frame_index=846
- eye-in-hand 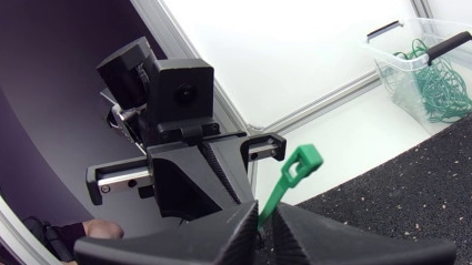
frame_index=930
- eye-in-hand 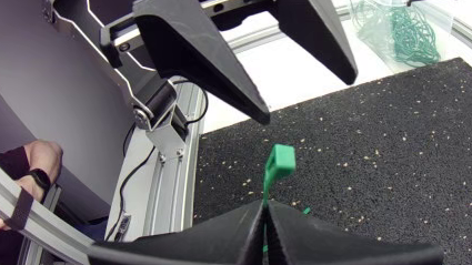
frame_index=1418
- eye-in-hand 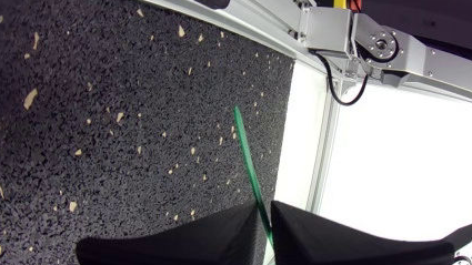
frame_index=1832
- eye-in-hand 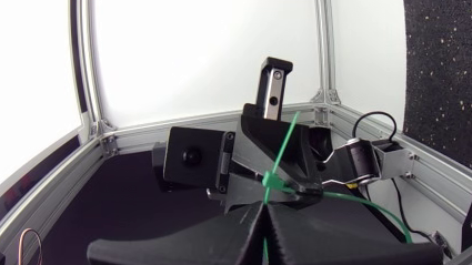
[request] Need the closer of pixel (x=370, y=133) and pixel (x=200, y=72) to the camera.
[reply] Looks like pixel (x=370, y=133).
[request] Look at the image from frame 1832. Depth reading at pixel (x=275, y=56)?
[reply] It's about 75.3 cm away.
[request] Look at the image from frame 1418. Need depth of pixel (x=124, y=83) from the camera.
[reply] Roughly 13.3 cm.
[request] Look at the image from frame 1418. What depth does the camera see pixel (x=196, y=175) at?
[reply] About 21.0 cm.
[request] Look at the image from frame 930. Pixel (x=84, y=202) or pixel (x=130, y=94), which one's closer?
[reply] Pixel (x=130, y=94), it seems.
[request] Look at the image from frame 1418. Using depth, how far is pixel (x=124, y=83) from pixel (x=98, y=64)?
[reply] It's about 2.1 cm.
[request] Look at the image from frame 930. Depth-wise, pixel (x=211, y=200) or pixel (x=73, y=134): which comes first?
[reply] Pixel (x=211, y=200) is closest.
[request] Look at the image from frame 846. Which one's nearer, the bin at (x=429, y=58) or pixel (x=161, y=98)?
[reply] Pixel (x=161, y=98) sits closer.
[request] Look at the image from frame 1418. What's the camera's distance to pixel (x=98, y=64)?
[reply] It's about 11.5 cm away.
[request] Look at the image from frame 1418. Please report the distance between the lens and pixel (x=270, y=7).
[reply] I'd estimate 21.0 cm.
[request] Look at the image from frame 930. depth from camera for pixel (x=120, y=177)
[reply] Close to 55.7 cm.
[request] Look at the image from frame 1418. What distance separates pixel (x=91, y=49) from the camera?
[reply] It's 10.9 cm away.
